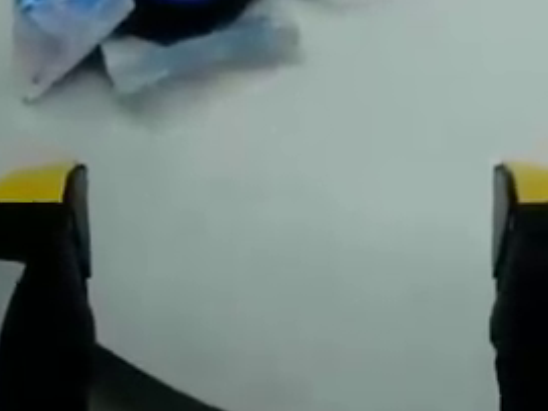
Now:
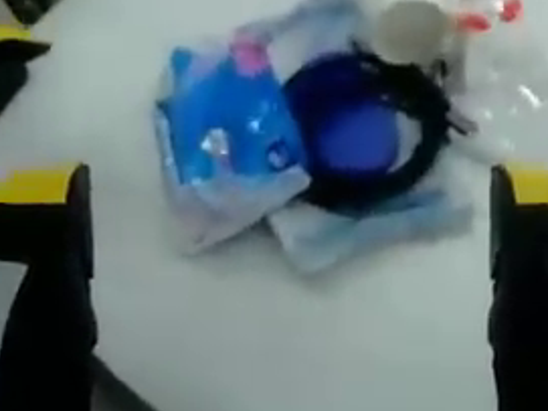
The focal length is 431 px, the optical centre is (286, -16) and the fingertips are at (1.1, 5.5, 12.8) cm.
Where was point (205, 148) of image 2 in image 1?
out of view
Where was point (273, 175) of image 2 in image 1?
out of view
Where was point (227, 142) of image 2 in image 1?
out of view
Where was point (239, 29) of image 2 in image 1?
out of view
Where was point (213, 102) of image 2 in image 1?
out of view
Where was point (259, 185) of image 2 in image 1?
[88, 2]
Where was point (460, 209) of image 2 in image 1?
[279, 31]
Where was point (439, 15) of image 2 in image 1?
out of view
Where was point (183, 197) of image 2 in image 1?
[22, 28]
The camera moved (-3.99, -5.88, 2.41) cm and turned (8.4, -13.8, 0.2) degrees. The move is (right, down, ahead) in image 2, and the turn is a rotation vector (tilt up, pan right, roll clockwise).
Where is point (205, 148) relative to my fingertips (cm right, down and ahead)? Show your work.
Match in image 1: out of view, so can't triangulate
Depth by eye ≈ 23.4 cm
Right of the camera ≈ -4.7 cm
Down from the camera ≈ 9.6 cm
From the fingertips = (right, down, depth) − fingertips = (-4.7, 9.6, 23.4) − (1.1, 5.5, 12.8) = (-5.8, 4.1, 10.6) cm
Would the fingertips close on that exact spot? no
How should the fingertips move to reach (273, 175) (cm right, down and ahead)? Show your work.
Match in image 1: out of view, so can't triangulate
Depth by eye ≈ 20.8 cm
Right of the camera ≈ -0.7 cm
Down from the camera ≈ 10.0 cm
From the fingertips = (right, down, depth) − fingertips = (-0.7, 10.0, 20.8) − (1.1, 5.5, 12.8) = (-1.8, 4.5, 8.0) cm
Would the fingertips close on that exact spot? no
